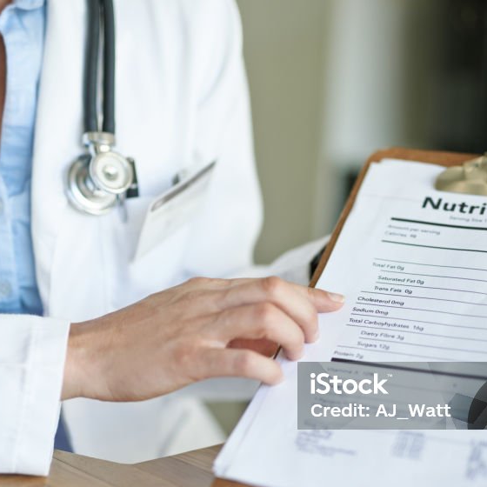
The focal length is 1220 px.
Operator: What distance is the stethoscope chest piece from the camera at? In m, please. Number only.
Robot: 0.859
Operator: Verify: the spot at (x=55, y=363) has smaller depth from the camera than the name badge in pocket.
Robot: yes
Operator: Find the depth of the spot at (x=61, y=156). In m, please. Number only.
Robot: 0.871
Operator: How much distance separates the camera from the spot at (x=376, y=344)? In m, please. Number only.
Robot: 0.659
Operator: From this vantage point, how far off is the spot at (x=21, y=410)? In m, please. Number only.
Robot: 0.670
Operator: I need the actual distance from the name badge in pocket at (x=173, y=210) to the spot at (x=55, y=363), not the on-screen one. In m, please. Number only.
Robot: 0.279
